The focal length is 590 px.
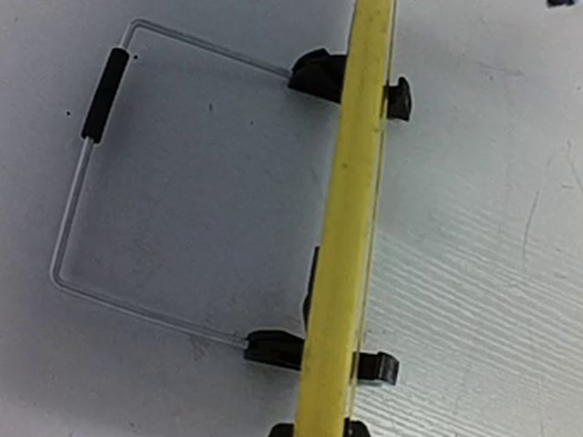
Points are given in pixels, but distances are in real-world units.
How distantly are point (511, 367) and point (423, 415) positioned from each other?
0.063m

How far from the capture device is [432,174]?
1.134ft

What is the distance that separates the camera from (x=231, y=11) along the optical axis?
1.154ft

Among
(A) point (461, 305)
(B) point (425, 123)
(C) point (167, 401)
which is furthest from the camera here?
(B) point (425, 123)

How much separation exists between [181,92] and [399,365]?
191mm

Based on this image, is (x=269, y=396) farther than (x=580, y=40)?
No

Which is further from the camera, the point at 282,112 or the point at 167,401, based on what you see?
the point at 282,112

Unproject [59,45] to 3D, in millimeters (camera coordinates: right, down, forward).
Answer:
(-138, -98, 315)

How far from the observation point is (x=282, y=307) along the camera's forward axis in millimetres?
297

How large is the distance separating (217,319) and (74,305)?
0.070 meters

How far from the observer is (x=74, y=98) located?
0.306 m

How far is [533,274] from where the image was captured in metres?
0.339

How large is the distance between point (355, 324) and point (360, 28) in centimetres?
4.7

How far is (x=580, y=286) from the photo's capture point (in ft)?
1.132

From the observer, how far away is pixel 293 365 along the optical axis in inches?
11.06

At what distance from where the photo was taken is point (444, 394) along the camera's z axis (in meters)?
0.299

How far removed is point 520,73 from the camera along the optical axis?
1.302ft

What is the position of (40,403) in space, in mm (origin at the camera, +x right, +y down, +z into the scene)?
(-117, 89, 250)

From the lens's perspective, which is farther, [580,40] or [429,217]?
[580,40]

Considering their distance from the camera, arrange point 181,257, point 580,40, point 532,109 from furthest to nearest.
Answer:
point 580,40
point 532,109
point 181,257

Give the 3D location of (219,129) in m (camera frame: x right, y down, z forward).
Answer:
(-0.040, -0.049, 0.322)

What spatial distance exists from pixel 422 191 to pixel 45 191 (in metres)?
0.211

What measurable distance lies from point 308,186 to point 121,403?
0.152 metres
